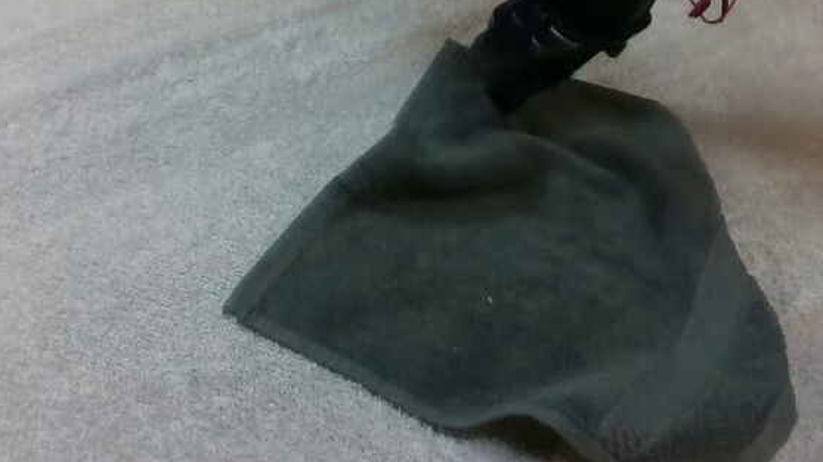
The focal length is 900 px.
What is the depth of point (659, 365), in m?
0.41
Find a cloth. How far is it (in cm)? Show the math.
Pixel: (538, 266)
Endpoints: (318, 196), (781, 333)
Size in pixels = √((781 - 318)² + (333 - 196)²) = 483 px
True size ≈ 23.2 cm
Distance from the camera = focal length × true size / size in pixels = 900 × 23.2 / 483 = 43.2 cm
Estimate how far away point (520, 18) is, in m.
0.46
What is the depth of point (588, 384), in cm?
39.3
